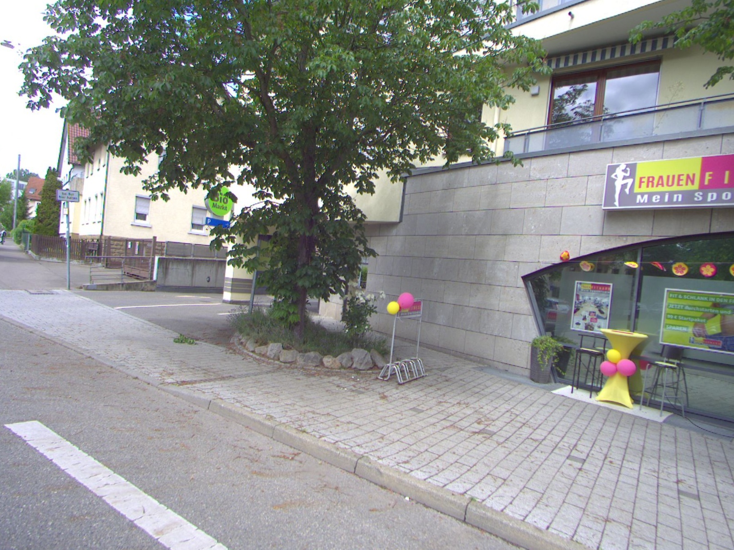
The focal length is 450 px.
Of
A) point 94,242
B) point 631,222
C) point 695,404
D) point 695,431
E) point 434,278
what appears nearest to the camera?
point 695,431

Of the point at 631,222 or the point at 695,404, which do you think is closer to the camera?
the point at 631,222

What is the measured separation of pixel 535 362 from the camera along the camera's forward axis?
841 centimetres

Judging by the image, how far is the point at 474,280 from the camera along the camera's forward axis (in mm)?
9964

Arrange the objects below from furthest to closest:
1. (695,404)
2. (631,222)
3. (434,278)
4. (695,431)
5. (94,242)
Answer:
(94,242) → (434,278) → (695,404) → (631,222) → (695,431)

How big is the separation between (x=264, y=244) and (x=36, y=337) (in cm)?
447

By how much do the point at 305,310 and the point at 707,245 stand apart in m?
6.63

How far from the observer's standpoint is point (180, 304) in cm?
1372

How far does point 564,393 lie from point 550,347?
84 cm

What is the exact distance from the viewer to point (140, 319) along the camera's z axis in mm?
10275

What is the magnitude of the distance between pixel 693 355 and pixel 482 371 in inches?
131

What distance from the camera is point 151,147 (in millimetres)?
8358

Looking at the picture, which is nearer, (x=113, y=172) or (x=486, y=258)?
(x=486, y=258)

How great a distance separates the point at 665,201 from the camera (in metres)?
7.33

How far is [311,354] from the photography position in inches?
296

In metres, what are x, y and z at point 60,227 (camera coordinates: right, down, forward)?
(-26.02, -3.90, 37.61)

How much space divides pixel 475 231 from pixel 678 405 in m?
4.75

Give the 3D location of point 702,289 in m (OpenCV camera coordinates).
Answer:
(5.24, 0.23, 7.27)

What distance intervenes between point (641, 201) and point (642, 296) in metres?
1.51

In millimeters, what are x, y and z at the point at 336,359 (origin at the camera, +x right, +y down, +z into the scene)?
(-524, 1381, 7685)

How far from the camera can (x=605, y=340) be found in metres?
8.05

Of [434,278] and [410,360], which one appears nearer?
[410,360]

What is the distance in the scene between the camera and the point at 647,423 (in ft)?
21.4
